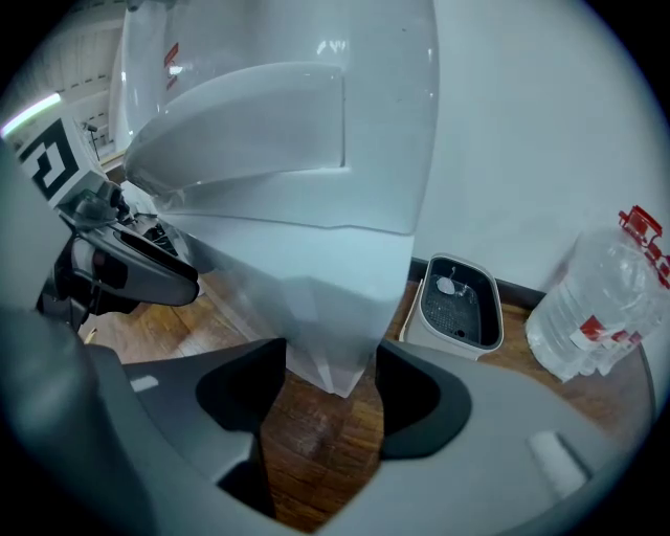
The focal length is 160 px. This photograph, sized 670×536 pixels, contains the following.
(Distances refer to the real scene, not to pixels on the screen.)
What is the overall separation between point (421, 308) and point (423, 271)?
0.838 feet

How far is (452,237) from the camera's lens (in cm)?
37.4

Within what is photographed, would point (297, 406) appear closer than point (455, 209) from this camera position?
Yes

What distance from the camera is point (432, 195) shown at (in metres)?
0.337

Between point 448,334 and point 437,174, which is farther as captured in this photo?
point 437,174

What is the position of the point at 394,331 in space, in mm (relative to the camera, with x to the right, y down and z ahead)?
(159, 179, 382)

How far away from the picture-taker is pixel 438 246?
1.337ft

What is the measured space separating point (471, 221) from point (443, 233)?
84 mm

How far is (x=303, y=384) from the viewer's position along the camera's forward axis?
0.994 feet

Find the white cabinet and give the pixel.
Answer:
[330,361]

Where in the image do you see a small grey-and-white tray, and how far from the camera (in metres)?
[461,305], 0.298 metres

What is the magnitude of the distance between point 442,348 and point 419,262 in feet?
0.946

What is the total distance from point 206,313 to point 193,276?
1.519 ft

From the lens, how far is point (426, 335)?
0.743 feet

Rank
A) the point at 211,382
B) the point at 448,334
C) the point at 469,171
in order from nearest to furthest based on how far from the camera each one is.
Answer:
the point at 211,382 → the point at 448,334 → the point at 469,171

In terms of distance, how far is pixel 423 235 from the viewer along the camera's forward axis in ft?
1.339

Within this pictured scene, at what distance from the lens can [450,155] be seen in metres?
0.266

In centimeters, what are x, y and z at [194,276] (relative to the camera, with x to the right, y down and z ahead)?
(-15.0, 1.4, 13.7)

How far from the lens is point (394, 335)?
1.219ft
